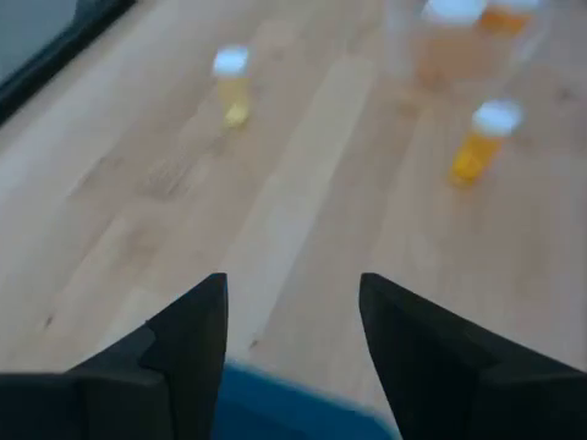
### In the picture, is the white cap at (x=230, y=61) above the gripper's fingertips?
Yes.

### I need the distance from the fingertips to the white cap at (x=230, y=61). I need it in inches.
9.6 inches.

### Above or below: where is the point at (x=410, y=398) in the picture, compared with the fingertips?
Below.

